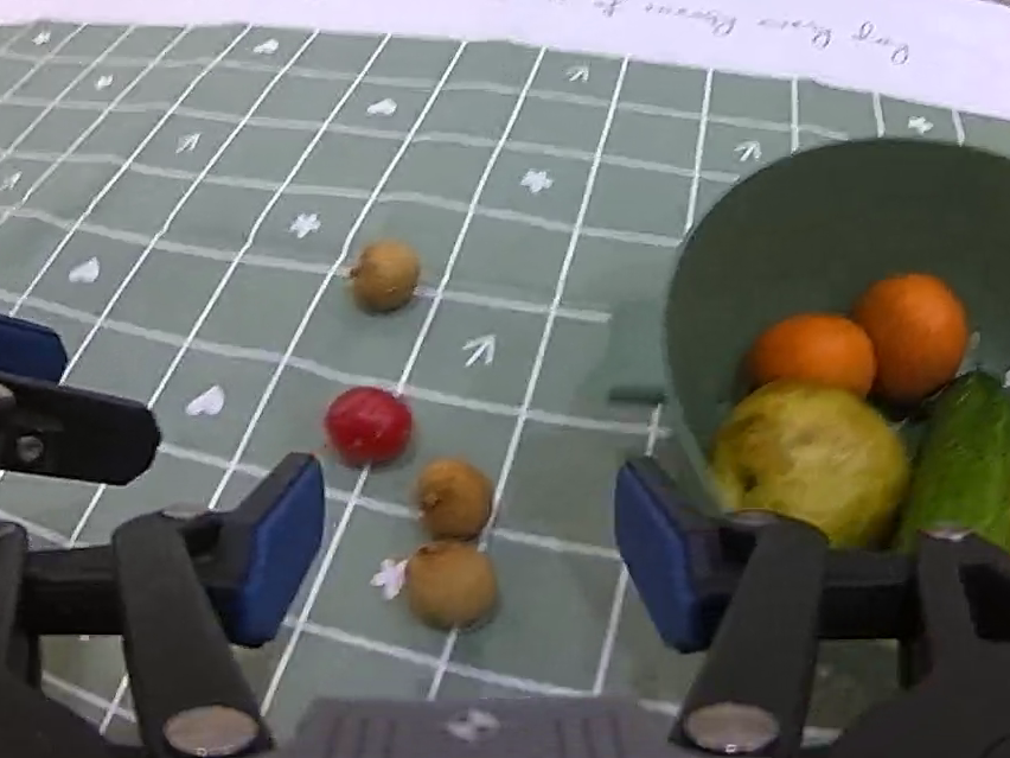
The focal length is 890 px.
<question>One person says the yellow-green fruit at (809, 456) is left of the red tomato at (366, 422) in the camera view; another says right. Which word did the correct person use: left or right?</question>
<answer>right</answer>
<question>In a swap of the yellow-green fruit at (809, 456) and the red tomato at (366, 422), is the red tomato at (366, 422)'s trip across the image toward the left or right?</question>
<answer>right</answer>
